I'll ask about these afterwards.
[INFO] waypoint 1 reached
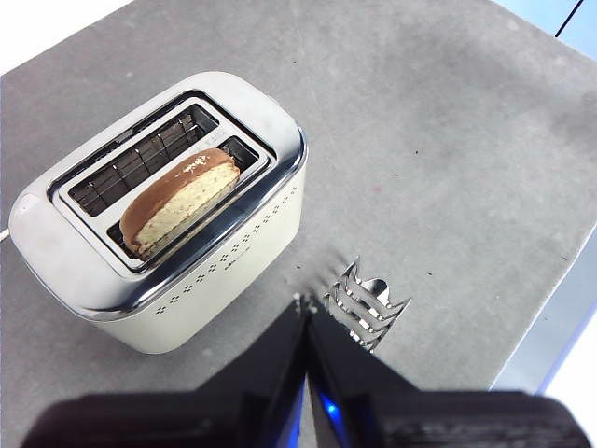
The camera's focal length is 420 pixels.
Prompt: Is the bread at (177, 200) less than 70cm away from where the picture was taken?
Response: yes

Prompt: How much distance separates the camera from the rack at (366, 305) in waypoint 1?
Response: 50.9cm

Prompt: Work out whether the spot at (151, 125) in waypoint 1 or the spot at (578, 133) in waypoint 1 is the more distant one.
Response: the spot at (578, 133) in waypoint 1

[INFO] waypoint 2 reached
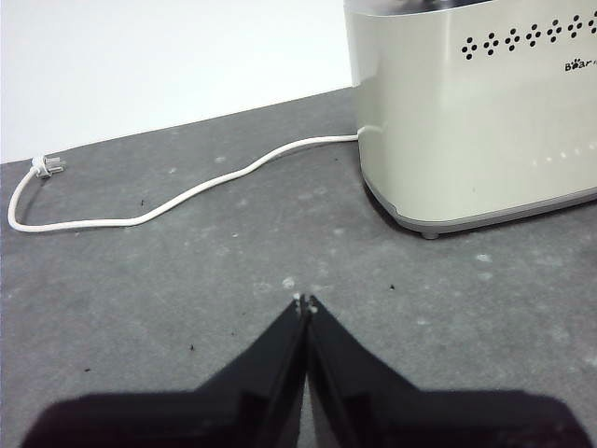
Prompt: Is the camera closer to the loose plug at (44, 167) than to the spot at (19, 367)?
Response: no

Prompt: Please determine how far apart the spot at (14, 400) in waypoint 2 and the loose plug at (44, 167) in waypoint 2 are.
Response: 38.2cm

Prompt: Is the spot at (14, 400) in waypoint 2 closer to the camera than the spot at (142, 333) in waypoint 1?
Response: yes

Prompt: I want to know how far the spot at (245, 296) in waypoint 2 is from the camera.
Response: 31.3cm

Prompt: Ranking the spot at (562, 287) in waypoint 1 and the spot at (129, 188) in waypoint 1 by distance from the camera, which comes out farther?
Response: the spot at (562, 287) in waypoint 1

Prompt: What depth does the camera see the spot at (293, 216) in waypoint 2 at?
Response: 39.8cm

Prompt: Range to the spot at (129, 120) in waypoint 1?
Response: 39.3cm

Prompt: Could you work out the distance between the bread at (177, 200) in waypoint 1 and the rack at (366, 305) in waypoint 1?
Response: 28.3cm

